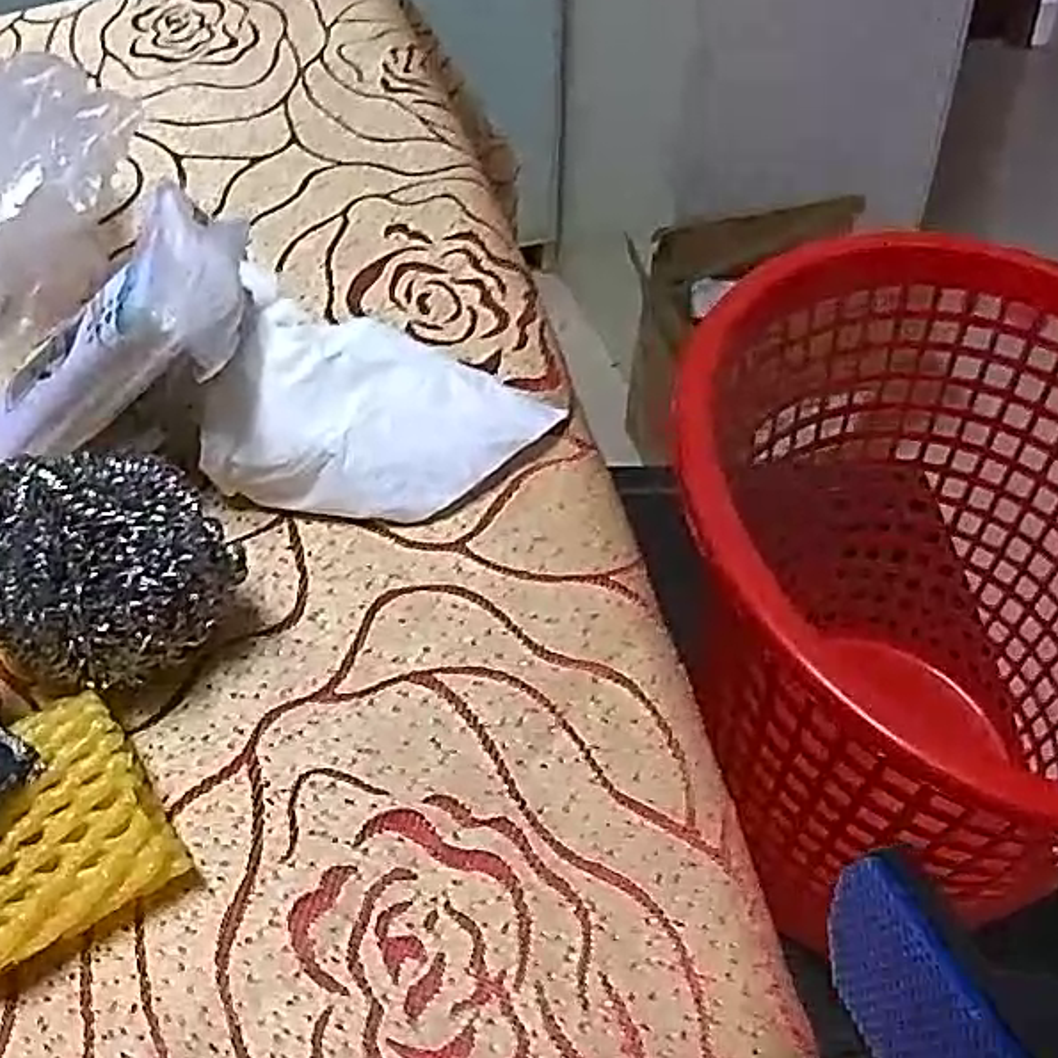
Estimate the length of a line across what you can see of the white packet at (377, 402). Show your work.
Physical size ≈ 4.3 cm
Edge pixels: (326, 515), (407, 337)
Apparent size = √((407 - 326)² + (515 - 337)²) = 196 px
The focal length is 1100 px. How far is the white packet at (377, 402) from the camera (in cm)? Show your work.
Depth = focal length · physical size / apparent size = 1100 · 4.3 / 196 = 24.1 cm
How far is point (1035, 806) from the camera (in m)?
0.191
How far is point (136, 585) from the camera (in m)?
0.195
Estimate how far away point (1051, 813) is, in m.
0.189
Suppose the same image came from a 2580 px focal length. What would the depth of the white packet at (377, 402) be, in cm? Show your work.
Depth = focal length · physical size / apparent size = 2580 · 4.3 / 196 = 56.6 cm
